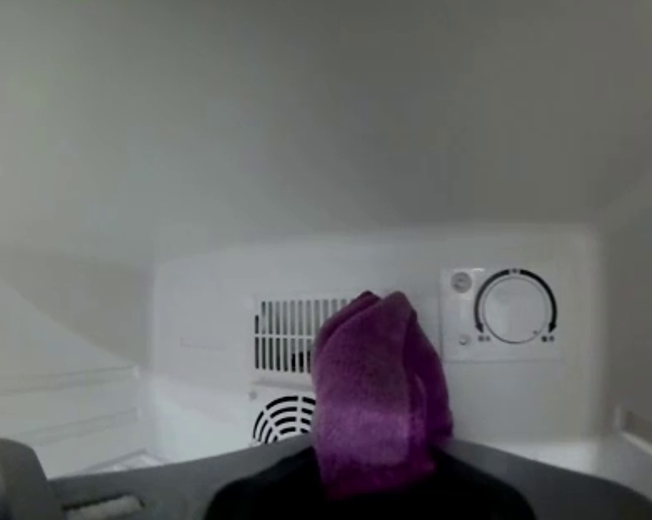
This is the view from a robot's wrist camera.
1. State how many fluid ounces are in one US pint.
There are 16 US fluid ounces in one US pint.
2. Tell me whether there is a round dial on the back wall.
Yes, there is a round dial on the back wall.
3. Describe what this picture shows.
A gripper holds a folded purple cloth inside a white compartment that looks like a fridge or freezer, with slotted vents and a round dial on its back wall.
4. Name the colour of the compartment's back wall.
White.
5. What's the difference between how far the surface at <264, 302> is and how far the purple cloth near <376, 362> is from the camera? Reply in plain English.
The surface at <264, 302> sits 0.063 meters further back.
